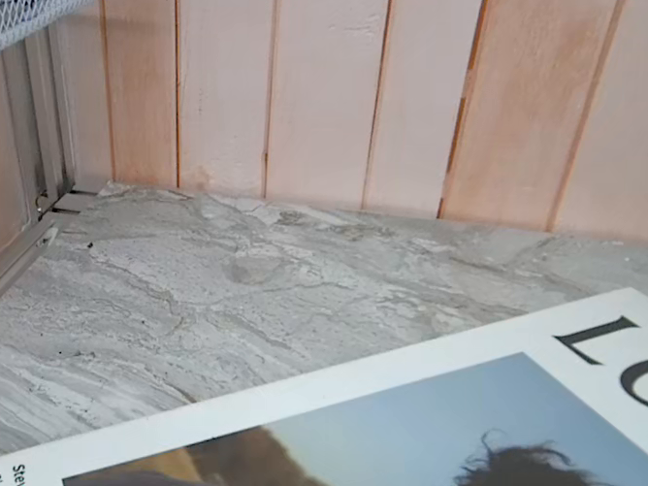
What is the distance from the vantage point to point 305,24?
1.471 feet

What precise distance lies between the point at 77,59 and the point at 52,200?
0.098 metres

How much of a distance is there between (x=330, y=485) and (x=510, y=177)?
0.304 meters

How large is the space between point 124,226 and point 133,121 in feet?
0.374

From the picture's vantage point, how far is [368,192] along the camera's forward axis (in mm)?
482

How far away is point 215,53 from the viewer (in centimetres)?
46.3

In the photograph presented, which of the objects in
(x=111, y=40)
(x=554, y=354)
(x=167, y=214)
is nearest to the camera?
(x=554, y=354)

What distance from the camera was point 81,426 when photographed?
0.258 metres

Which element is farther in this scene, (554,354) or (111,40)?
(111,40)

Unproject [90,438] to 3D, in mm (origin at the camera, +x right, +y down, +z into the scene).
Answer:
(-76, 60, 199)

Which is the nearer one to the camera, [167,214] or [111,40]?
[167,214]

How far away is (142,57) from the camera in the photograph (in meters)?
0.472

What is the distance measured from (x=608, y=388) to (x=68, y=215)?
0.353 metres

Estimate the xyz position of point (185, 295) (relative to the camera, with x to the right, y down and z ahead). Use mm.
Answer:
(-76, 26, 349)

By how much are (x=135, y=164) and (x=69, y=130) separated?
58mm

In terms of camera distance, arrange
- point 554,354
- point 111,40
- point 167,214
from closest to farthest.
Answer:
point 554,354 < point 167,214 < point 111,40

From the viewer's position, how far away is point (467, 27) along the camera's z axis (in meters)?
0.437

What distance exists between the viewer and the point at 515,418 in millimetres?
233

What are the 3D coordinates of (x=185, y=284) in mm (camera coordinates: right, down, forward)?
(-78, 21, 356)

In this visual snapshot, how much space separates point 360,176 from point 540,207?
110 mm

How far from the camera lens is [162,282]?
0.357m

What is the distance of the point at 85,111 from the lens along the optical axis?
492mm
